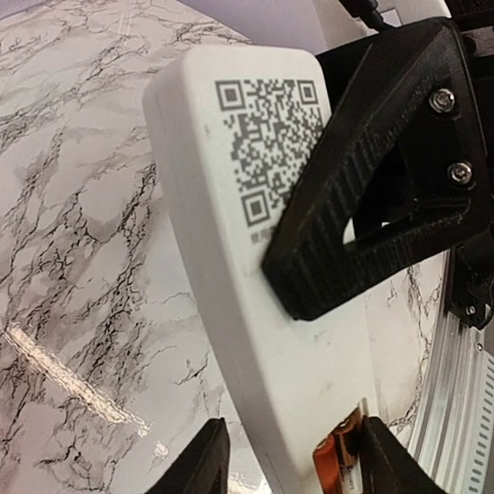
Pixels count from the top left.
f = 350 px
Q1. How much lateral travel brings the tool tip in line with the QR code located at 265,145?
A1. 0.6cm left

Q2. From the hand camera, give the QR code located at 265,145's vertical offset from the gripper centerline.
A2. 8.0cm up

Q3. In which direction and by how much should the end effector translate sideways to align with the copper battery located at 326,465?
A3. 0.9cm right

